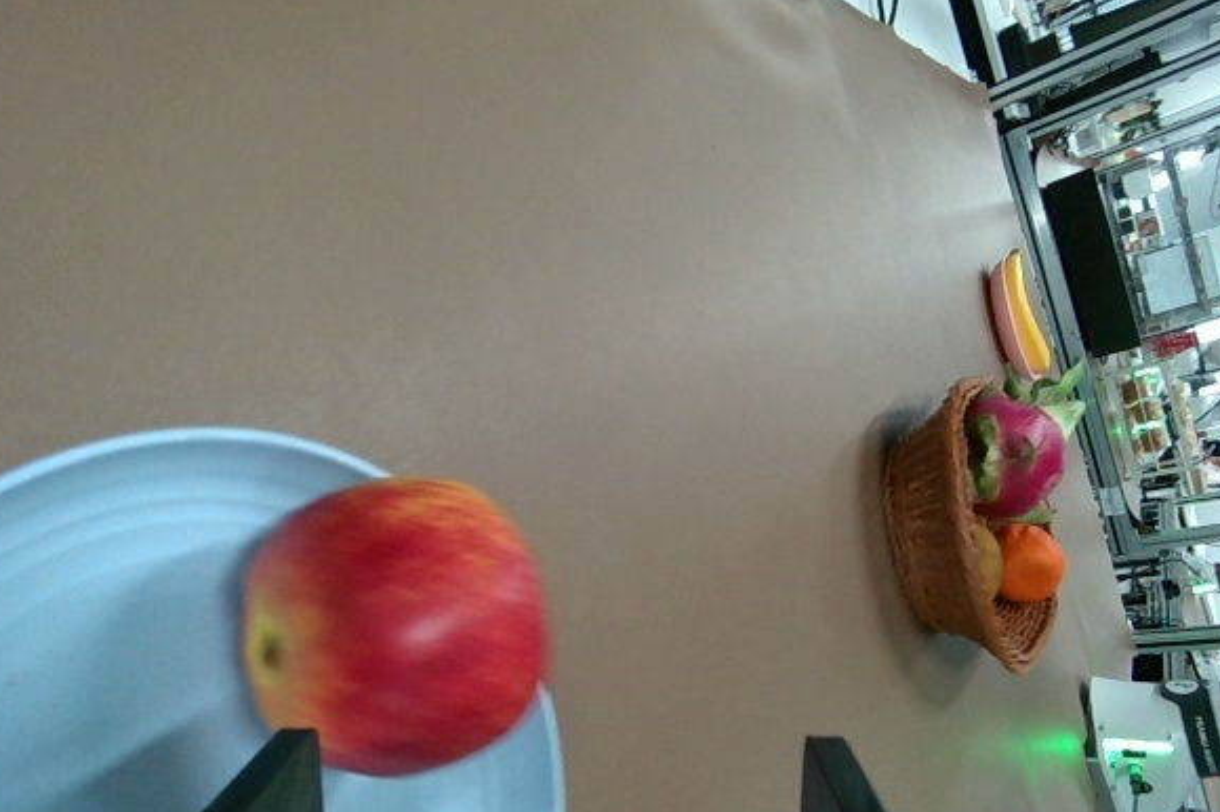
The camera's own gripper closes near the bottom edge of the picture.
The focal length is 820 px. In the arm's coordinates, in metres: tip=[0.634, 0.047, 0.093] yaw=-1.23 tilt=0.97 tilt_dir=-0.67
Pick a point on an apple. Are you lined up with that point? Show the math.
Apple: pixel (394, 627)
Going straight down, the gripper lands at: (425, 784)
Gap right in the image ≈ -0.020 m
Gap up in the image ≈ 0.033 m
Image right, in the arm's axes = (cos(yaw), sin(yaw)) = (cos(-1.23), sin(-1.23)) = (0.334, -0.942)
Image up, in the arm's axes = (-sin(yaw), cos(yaw)) = (0.942, 0.334)
Move = gap right · image right + gap up · image up = -0.020 · (0.334, -0.942) + 0.033 · (0.942, 0.334) = (0.024, 0.030) m
Target = tip + move = (0.634, 0.047) + (0.024, 0.030) = (0.658, 0.077) m
Distance to move = √(0.024² + 0.030²) = 0.038 m
Lined up (within 0.02 m)? 0.038 ≥ 0.02, so no
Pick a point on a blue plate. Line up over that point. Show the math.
Blue plate: pixel (95, 716)
Going straight down, the gripper lands at: (425, 784)
Gap right in the image ≈ -0.057 m
Gap up in the image ≈ 0.016 m
Image right, in the arm's axes = (cos(yaw), sin(yaw)) = (cos(-1.23), sin(-1.23)) = (0.334, -0.942)
Image up, in the arm's axes = (-sin(yaw), cos(yaw)) = (0.942, 0.334)
Move = gap right · image right + gap up · image up = -0.057 · (0.334, -0.942) + 0.016 · (0.942, 0.334) = (-0.004, 0.059) m
Target = tip + move = (0.634, 0.047) + (-0.004, 0.059) = (0.630, 0.106) m
Distance to move = √((-0.004)² + 0.059²) = 0.059 m
Lined up before the move (within 0.02 m)? 0.059 ≥ 0.02, so no
